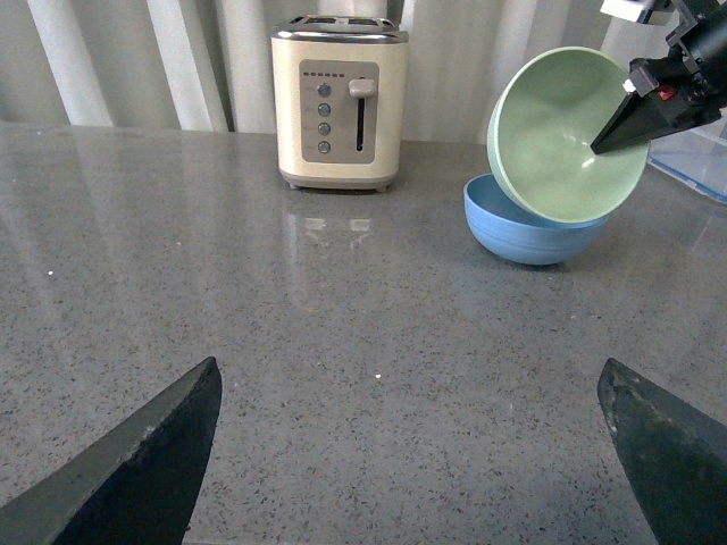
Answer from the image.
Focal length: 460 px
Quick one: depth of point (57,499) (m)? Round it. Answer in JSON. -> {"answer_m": 0.06}
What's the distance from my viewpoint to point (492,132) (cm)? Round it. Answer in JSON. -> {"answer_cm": 38}
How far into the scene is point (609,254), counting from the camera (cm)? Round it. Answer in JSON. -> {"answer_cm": 47}
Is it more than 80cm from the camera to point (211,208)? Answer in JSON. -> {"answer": false}
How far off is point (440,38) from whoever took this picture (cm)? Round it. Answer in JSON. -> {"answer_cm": 69}
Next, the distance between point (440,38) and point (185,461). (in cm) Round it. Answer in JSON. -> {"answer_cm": 75}
